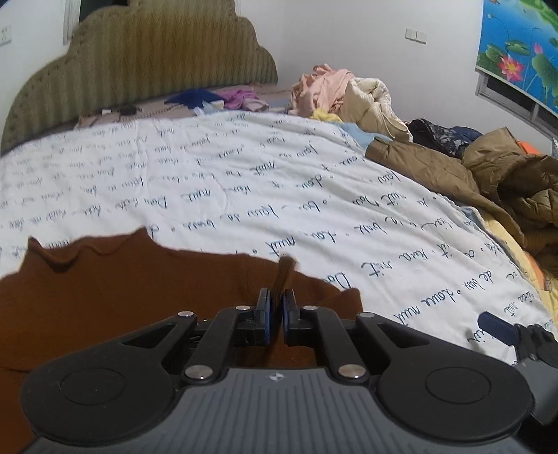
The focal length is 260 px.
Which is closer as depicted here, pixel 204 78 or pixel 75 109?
pixel 75 109

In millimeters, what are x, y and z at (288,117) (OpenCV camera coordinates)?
(34, -305, 653)

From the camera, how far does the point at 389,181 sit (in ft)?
1.38

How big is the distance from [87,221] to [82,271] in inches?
3.94

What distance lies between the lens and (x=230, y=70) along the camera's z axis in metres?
1.58

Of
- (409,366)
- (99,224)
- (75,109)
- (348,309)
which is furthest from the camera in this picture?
(75,109)

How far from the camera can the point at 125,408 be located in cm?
4.1

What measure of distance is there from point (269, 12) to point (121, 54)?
4.445 ft

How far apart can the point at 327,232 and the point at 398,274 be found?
0.10 meters

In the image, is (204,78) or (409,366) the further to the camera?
(204,78)

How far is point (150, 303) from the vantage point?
20.8 centimetres

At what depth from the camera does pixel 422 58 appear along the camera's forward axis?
4.717 feet

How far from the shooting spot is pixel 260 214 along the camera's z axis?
0.34 metres

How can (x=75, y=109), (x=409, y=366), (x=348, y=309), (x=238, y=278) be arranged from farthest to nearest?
1. (x=75, y=109)
2. (x=238, y=278)
3. (x=348, y=309)
4. (x=409, y=366)

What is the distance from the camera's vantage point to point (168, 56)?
1133 mm

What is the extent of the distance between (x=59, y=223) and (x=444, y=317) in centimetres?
49.0

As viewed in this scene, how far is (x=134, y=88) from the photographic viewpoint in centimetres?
107.1

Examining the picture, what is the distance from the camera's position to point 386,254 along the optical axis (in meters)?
0.30

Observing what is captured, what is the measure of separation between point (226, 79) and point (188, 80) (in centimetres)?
34.7

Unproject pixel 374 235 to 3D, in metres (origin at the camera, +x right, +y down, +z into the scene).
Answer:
(0.127, 0.004, 0.321)

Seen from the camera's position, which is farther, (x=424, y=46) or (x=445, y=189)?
(x=424, y=46)

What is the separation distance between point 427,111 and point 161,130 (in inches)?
76.99

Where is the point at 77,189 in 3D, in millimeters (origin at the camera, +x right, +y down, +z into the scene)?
(-327, -71, 335)
